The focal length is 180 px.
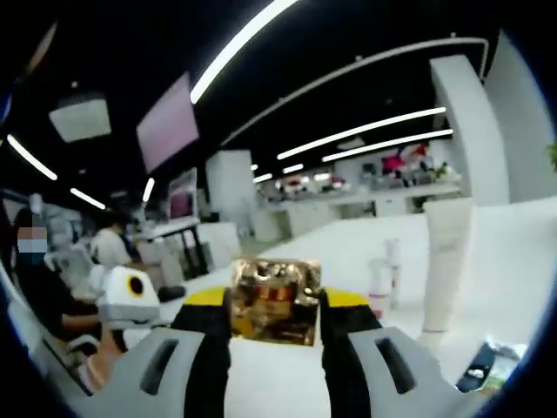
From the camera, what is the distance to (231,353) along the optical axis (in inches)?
8.72

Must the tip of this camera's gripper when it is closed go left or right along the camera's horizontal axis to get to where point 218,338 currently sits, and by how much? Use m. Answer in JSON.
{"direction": "left", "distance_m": 0.036}

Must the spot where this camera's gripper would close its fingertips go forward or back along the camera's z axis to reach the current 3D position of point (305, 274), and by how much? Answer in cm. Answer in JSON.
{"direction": "back", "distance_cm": 2.7}

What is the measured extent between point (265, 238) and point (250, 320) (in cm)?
377.7

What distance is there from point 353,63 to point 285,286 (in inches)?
113.42

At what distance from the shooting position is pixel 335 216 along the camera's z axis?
2755 mm

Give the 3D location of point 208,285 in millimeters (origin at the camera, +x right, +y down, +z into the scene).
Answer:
(-211, 238, 510)

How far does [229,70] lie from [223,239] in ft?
7.928

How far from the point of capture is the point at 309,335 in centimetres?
8.9

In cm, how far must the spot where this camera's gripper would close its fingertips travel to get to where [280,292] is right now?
3.2

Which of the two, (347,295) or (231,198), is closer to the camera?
(347,295)

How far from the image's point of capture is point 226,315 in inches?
3.28

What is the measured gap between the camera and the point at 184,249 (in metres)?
1.548

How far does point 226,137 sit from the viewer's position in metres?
4.080

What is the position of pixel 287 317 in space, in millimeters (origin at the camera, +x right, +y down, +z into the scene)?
(6, 62, 92)

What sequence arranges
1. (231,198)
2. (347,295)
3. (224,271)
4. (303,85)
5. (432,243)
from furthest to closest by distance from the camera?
(231,198), (303,85), (224,271), (432,243), (347,295)

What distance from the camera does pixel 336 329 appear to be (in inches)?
2.57

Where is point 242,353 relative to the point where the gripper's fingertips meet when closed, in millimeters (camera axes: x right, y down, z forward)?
(-65, 173, 93)

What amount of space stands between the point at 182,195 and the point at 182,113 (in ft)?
1.337

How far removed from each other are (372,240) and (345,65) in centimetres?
257.3

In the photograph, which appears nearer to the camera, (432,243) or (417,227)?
(432,243)

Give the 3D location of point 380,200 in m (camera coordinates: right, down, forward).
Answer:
(1.346, -0.097, 2.130)

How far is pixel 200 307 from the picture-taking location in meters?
0.079

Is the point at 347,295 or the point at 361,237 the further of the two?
the point at 361,237

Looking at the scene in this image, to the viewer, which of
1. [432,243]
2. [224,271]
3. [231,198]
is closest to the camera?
[432,243]

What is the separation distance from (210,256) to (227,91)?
261.0cm

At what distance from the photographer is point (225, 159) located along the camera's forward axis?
4.324m
